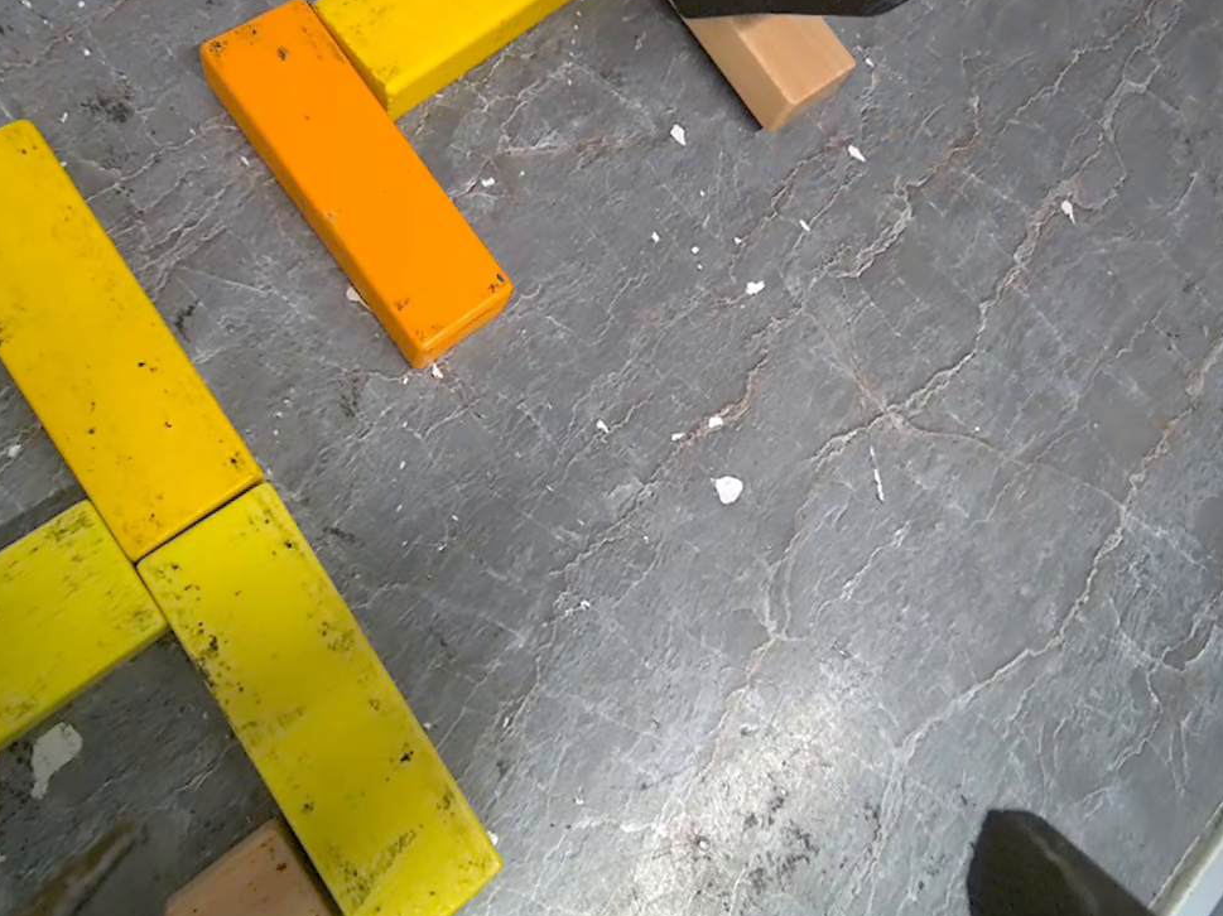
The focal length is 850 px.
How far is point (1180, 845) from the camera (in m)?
0.230
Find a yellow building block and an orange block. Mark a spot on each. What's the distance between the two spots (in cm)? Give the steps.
Yellow building block: at (448, 0), depth: about 21.9 cm
Orange block: at (398, 236), depth: about 20.0 cm
Difference across the image: about 6.1 cm
Depth difference = 21.9 - 20.0 = 1.9 cm
Straight-line distance = sqrt(difference across the image^2 + depth difference^2) = sqrt(6.1^2 + 1.9^2) = 6.4 cm
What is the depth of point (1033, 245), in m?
0.271
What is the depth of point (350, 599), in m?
0.190
